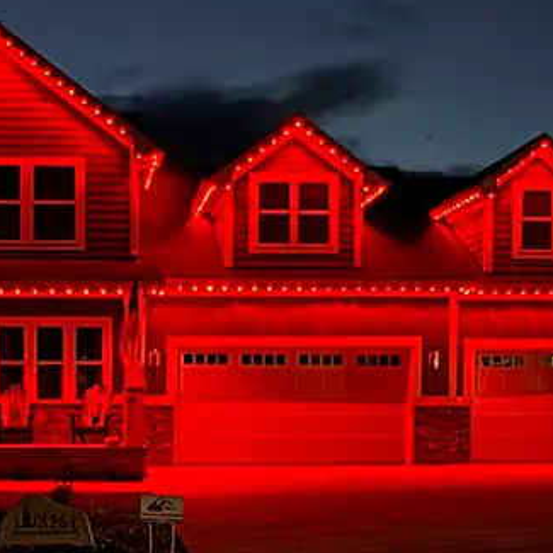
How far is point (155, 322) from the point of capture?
2261 cm

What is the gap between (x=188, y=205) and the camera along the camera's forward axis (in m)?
24.6

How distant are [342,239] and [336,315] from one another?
1.45 metres

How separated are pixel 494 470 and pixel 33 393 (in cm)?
865

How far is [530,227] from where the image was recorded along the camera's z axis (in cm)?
2427

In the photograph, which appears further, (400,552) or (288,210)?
(288,210)

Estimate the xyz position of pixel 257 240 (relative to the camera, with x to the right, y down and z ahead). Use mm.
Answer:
(-358, -670, 22887)

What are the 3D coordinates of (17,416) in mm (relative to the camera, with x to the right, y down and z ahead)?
(-4486, 2417, 20567)

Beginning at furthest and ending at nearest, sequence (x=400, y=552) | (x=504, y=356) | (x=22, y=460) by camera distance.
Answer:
(x=504, y=356), (x=22, y=460), (x=400, y=552)

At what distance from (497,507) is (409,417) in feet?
22.0

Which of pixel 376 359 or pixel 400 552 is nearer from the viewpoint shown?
pixel 400 552

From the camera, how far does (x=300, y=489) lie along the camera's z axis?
19.1m

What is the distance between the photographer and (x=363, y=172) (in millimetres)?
23170

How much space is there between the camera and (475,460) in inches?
940

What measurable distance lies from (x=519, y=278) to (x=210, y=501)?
9.13 metres

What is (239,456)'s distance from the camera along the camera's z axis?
22.9m

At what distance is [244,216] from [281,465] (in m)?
4.79

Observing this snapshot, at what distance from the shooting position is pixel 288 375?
76.0 ft

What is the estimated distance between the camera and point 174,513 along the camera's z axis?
37.1 feet

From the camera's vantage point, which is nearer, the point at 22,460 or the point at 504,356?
the point at 22,460

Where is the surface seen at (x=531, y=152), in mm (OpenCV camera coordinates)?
(4831, -2347, 24036)

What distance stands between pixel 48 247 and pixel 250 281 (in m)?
3.76

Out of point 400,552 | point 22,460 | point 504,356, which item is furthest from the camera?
point 504,356
